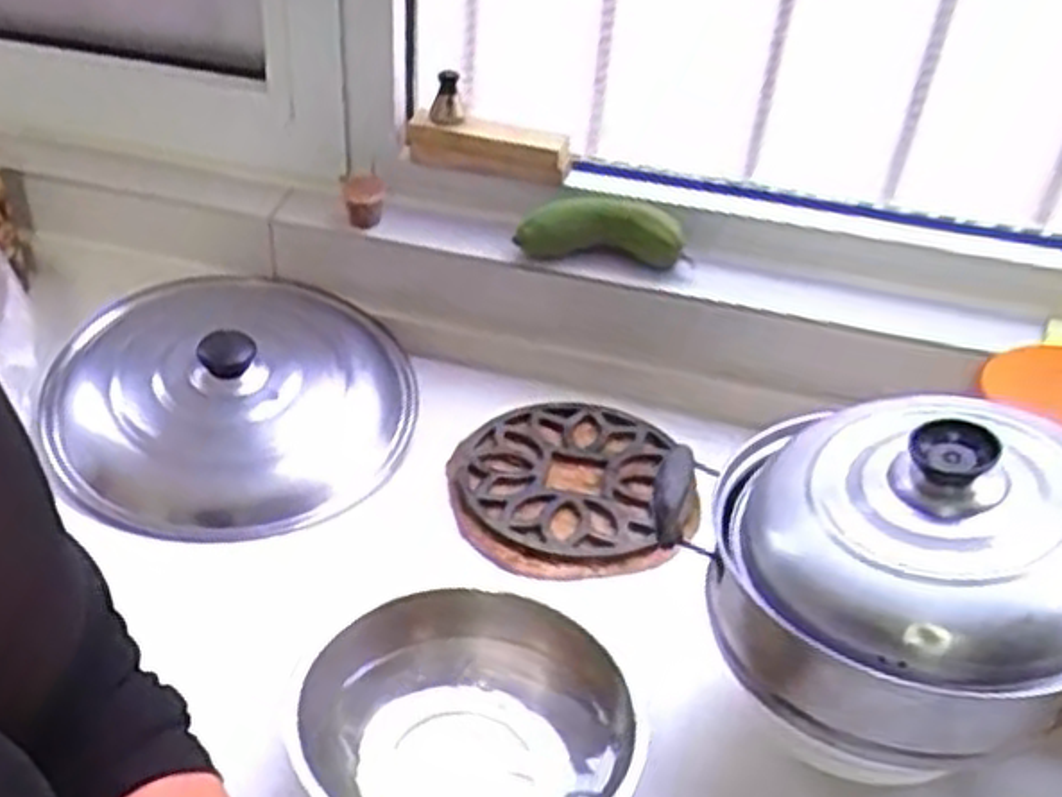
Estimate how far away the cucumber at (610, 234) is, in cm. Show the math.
Endpoints: (517, 226), (684, 242)
True size ≈ 14.3 cm
Size in pixels = sqrt((684 - 517)^2 + (242 - 226)^2) = 168 px
Focal length ≈ 1160 px
Distance from the camera = focal length * true size / size in pixels = 1160 * 14.3 / 168 = 98.7 cm
